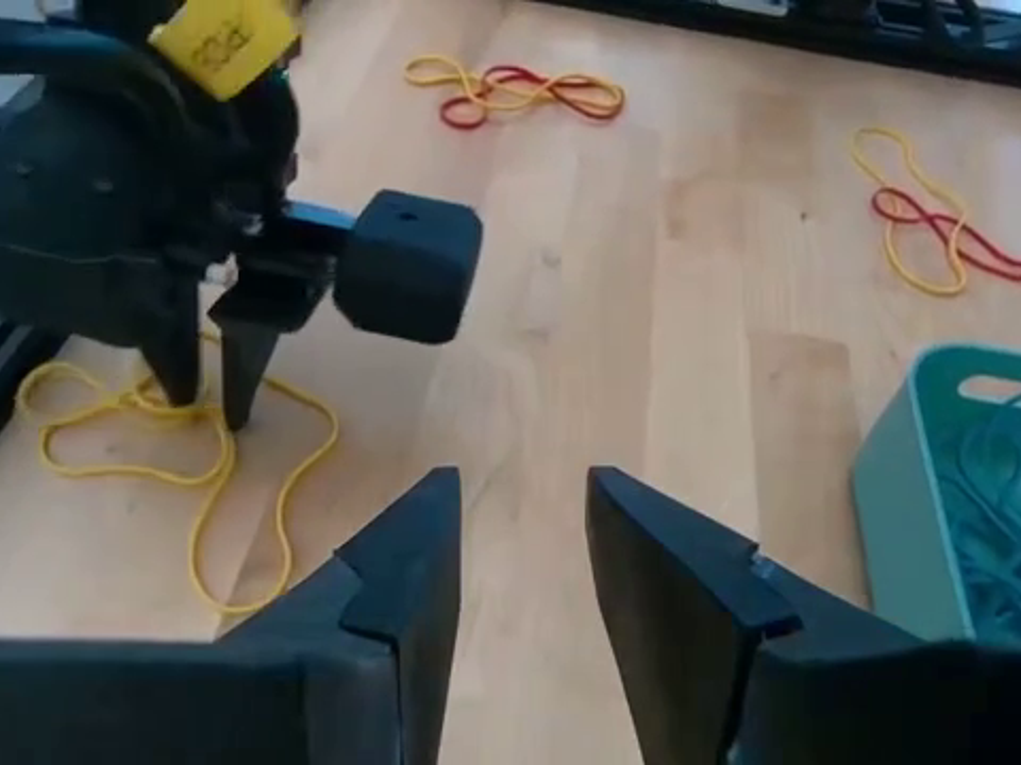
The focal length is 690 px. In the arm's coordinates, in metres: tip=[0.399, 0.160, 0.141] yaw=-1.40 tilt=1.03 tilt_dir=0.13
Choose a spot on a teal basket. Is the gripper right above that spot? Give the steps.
Teal basket: pixel (939, 406)
Going straight down, the gripper lands at: (470, 730)
Offset right in the picture ≈ 0.182 m
Offset up in the picture ≈ 0.111 m
Picture right, in the arm's axes = (cos(yaw), sin(yaw)) = (cos(-1.40), sin(-1.40)) = (0.170, -0.985)
Picture up, in the arm's axes = (-sin(yaw), cos(yaw)) = (0.985, 0.170)
Move = offset right × picture right + offset up × picture up = 0.182 × (0.170, -0.985) + 0.111 × (0.985, 0.170) = (0.140, -0.160) m
New position = tip + move = (0.399, 0.160) + (0.140, -0.160) = (0.539, 0.000) m
Distance to move = √(0.140² + (-0.160)²) = 0.213 m
Lined up (within 0.02 m)? 0.213 ≥ 0.02, so no
